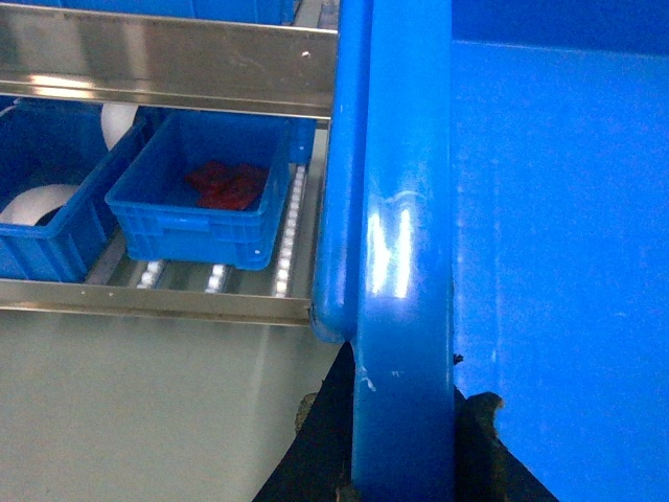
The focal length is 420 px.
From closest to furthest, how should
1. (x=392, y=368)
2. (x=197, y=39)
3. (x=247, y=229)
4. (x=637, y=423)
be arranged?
(x=392, y=368) < (x=637, y=423) < (x=197, y=39) < (x=247, y=229)

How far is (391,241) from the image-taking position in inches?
2.78

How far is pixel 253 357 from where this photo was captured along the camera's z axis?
3.321ft

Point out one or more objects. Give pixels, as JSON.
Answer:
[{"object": "smaller blue box", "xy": [199, 204]}]

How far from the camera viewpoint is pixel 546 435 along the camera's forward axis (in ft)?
0.681

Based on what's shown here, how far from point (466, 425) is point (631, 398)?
202mm

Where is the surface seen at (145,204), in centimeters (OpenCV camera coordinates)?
(-39.2, -11.1, 83.0)

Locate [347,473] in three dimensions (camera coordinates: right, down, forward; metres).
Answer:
(0.000, 0.034, 0.067)

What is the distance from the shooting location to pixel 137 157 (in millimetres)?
930

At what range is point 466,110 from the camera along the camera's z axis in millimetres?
251

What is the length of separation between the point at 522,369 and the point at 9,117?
1.290 metres

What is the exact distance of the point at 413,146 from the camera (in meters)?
0.073

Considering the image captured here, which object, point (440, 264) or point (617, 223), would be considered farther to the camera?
point (617, 223)

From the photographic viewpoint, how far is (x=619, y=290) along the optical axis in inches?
9.16

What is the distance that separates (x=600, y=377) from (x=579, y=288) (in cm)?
4.7

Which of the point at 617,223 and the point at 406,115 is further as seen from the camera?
the point at 617,223

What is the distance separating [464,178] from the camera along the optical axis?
0.244m

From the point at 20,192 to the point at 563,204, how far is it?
1.254 m
